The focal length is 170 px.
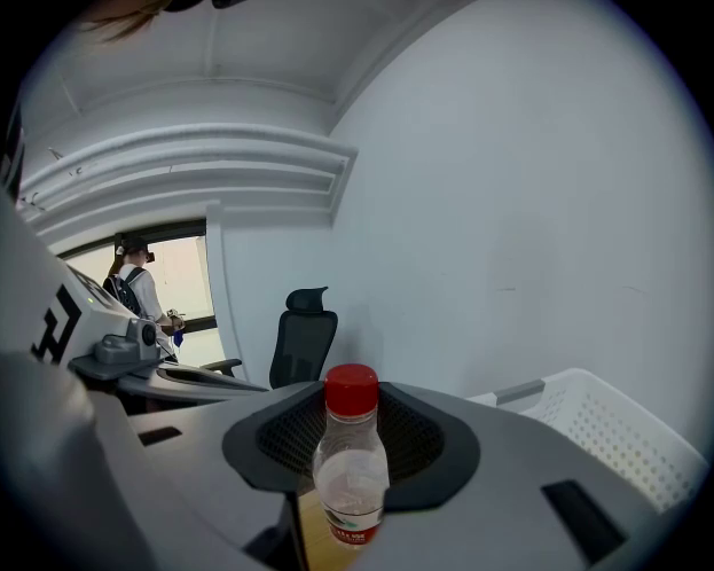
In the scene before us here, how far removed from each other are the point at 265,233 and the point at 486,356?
1.529 metres

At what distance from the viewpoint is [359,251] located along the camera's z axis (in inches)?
47.30

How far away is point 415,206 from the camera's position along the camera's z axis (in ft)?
2.586

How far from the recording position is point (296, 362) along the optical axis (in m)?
0.883

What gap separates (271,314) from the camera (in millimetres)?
1214

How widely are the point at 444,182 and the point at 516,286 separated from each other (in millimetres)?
501

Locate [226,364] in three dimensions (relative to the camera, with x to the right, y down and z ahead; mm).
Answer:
(-714, 418, 754)

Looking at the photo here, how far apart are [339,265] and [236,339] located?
98.9 cm

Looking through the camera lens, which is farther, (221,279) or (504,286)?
(221,279)

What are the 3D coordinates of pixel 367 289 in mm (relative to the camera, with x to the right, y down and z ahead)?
(71, 28, 1186)

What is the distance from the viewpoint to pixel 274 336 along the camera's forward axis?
1.222m

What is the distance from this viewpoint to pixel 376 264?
1.075 meters

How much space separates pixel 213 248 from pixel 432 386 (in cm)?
162.3

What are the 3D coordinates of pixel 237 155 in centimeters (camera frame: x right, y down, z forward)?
(-75.0, -84.4, 84.0)

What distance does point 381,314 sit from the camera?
1.103 metres

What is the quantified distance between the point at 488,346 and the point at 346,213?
1.207m

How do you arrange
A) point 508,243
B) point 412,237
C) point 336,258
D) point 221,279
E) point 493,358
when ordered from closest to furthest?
point 508,243, point 493,358, point 412,237, point 221,279, point 336,258

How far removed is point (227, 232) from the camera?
105.0 centimetres

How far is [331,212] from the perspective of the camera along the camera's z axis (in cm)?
144.5

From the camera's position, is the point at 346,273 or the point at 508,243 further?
the point at 346,273

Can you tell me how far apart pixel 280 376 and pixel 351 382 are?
3.437ft

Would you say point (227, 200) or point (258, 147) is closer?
point (258, 147)

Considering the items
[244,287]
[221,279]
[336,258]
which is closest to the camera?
[221,279]
